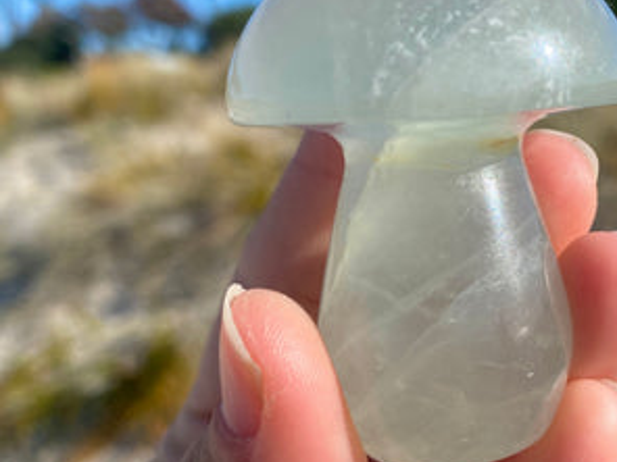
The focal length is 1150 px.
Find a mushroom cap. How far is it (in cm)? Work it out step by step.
Pixel: (428, 32)
Edges: (236, 48), (615, 19)
Size in pixels = sqrt((615 - 236)**2 + (48 - 19)**2) = 380 px
Actual size ~ 5.0 cm
Depth = focal length * actual size / size in pixels = 1150 * 5.0 / 380 = 15.1 cm
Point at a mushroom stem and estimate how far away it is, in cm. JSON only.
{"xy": [445, 294], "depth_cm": 16.0}
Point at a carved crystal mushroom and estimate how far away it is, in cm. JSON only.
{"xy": [436, 169], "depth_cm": 16.2}
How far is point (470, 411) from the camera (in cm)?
16.1
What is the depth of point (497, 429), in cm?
16.3
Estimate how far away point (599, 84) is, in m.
0.156
